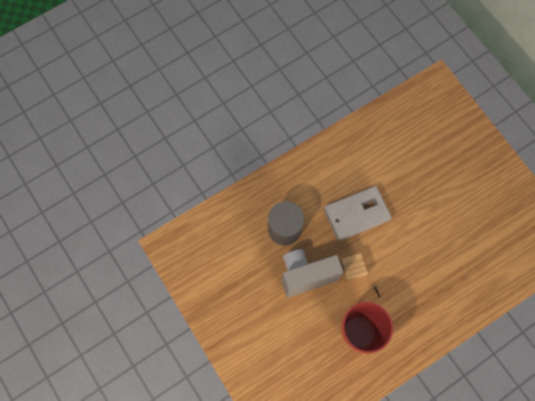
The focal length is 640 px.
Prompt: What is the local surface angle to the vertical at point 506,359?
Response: Approx. 90°

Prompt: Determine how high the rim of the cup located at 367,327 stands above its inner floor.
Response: Approx. 0.08 m

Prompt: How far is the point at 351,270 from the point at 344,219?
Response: Approx. 0.09 m

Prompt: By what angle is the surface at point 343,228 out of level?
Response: Approx. 0°

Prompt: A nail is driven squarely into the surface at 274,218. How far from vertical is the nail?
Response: Approx. 0°

